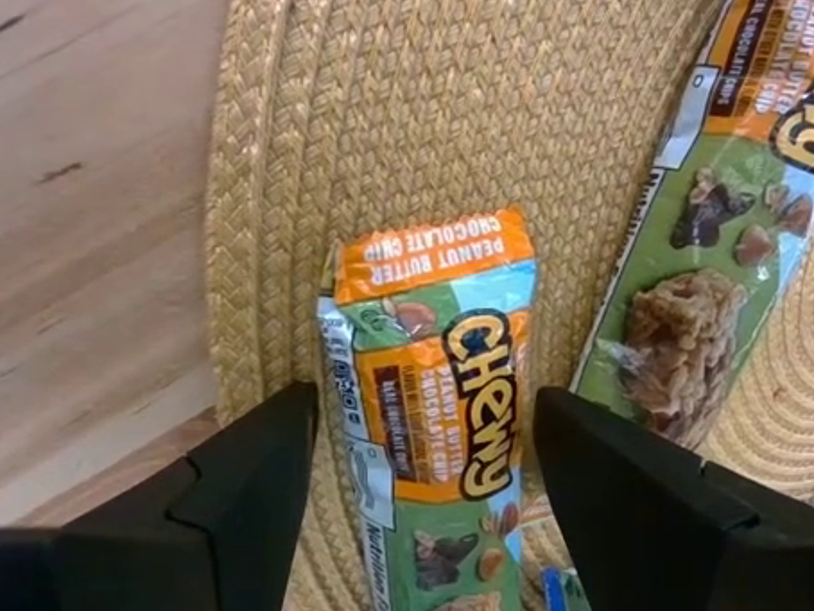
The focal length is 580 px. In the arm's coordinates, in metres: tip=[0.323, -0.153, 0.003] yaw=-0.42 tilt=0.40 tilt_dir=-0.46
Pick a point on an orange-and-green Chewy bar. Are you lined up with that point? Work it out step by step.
Orange-and-green Chewy bar: at (445, 457)
Where the gripper would land: (434, 415)
Error right in the image ≈ -0.003 m
Error up in the image ≈ -0.003 m
Image right, in the arm's axes = (cos(yaw), sin(yaw)) = (cos(-0.42), sin(-0.42)) = (0.913, -0.408)
Image up, in the arm's axes = (-sin(yaw), cos(yaw)) = (0.408, 0.913)
Move = error right × image right + error up × image up = -0.003 × (0.913, -0.408) + (-0.003) × (0.408, 0.913) = (-0.004, -0.002) m
New position = tip + move = (0.323, -0.153) + (-0.004, -0.002) = (0.319, -0.155) m
Length of the move = √((-0.004)² + (-0.002)²) = 0.004 m
Lined up (within 0.02 m)? 0.004 < 0.02, so yes
